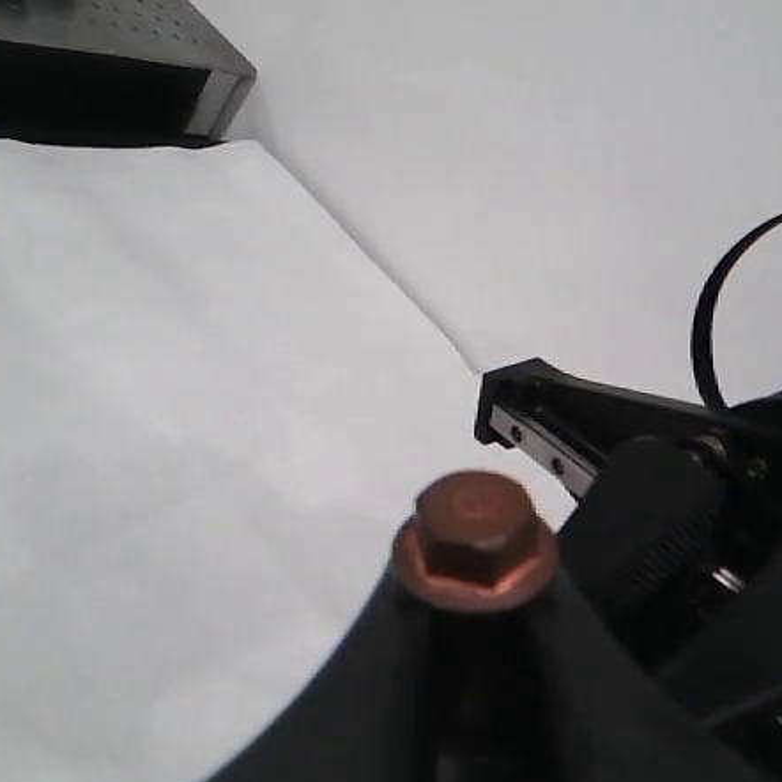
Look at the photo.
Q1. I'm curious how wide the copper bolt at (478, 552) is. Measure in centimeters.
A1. 1.9 centimeters.

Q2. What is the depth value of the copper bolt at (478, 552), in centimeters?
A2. 9.4 centimeters.

